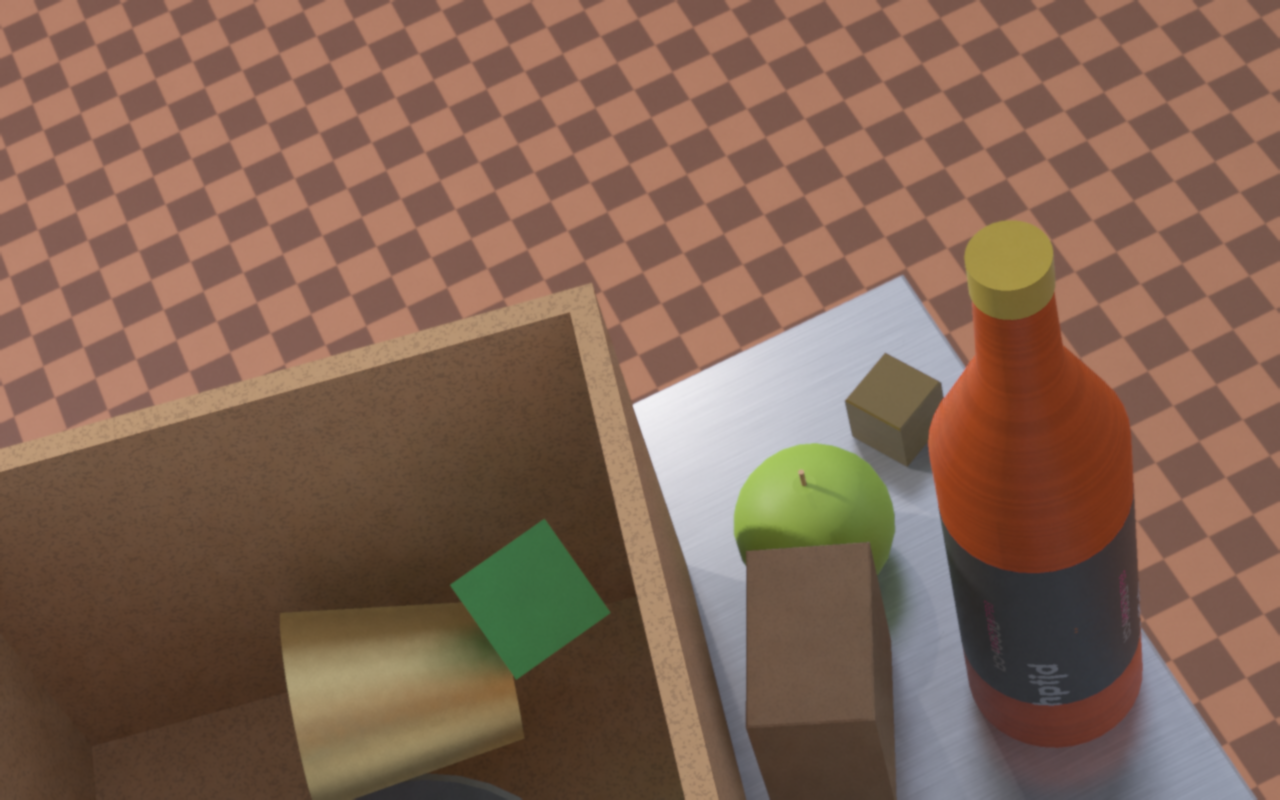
The actual distance between the cup at (x=392, y=694) and the box at (x=819, y=674) is close to 0.17 m.
Along the camera's viewing axis, the block at (x=530, y=599) is 1.00 m out.
In terms of distance to the camera, between pixel (x=1228, y=225) and the cup at (x=392, y=694) the larger belongs to pixel (x=1228, y=225).
Checking pixel (x=978, y=416) against the cube at (x=894, y=409), the farther from the camera turns out to be the cube at (x=894, y=409).
Ranking pixel (x=535, y=292) and the box at (x=819, y=674) by depth, the farther comes out as pixel (x=535, y=292).
The distance from the camera to pixel (x=104, y=119) is 2.57 m.
The direct distance between the block at (x=530, y=599) and pixel (x=430, y=184) works out to 1.48 m.
